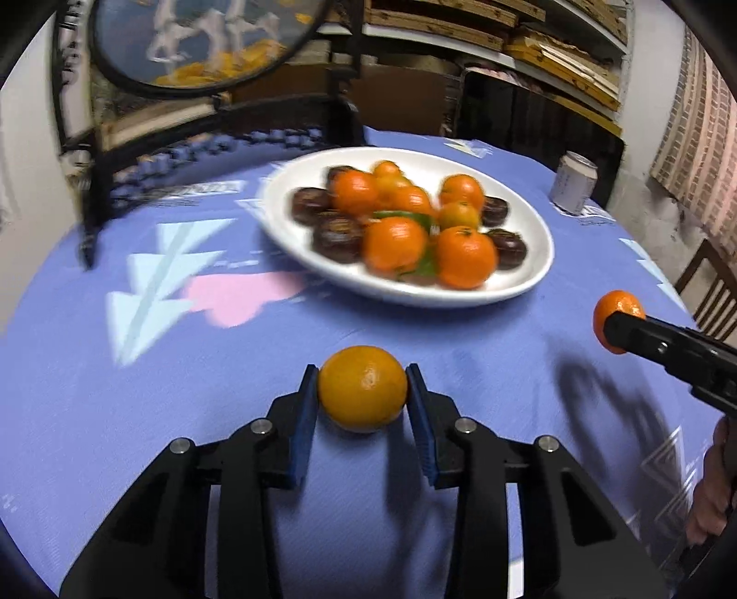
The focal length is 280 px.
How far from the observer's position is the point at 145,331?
14.8cm

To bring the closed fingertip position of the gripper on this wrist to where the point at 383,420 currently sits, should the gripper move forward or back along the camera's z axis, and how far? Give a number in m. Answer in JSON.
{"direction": "back", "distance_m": 0.028}

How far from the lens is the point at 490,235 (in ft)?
0.67

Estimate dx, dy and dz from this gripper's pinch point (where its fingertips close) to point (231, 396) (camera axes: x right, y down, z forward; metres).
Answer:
(-0.070, 0.016, 0.001)

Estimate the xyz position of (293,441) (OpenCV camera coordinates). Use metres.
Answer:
(-0.021, 0.041, 0.074)

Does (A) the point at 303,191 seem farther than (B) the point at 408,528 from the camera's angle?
Yes

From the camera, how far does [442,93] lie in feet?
2.74

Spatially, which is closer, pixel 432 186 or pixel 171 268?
pixel 171 268

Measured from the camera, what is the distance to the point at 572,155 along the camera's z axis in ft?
0.98

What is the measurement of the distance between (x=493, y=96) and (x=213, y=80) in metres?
0.98

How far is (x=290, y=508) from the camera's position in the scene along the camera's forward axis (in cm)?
9.7

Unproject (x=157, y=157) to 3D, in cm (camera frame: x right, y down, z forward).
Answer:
(-24.3, -16.7, 23.3)

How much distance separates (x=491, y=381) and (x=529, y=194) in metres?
0.35

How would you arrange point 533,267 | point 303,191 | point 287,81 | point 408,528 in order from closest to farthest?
point 408,528 → point 533,267 → point 303,191 → point 287,81

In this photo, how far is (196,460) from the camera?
6.2cm

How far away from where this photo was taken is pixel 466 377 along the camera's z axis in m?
0.15

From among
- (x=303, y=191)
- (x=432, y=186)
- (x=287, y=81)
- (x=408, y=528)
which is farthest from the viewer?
(x=287, y=81)

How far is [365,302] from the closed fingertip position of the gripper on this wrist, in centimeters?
6.4

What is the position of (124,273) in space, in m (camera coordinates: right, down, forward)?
(-0.211, -0.024, 0.180)

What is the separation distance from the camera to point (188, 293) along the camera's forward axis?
0.17 m

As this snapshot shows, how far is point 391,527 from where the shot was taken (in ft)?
0.31

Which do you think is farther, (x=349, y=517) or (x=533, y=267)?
(x=533, y=267)

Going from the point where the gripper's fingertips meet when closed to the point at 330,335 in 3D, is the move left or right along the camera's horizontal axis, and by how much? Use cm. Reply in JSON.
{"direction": "left", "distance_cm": 2.0}

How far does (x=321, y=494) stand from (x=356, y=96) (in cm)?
112.3

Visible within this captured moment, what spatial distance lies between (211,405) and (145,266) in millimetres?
151

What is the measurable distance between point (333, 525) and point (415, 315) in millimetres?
132

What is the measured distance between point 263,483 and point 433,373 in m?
0.11
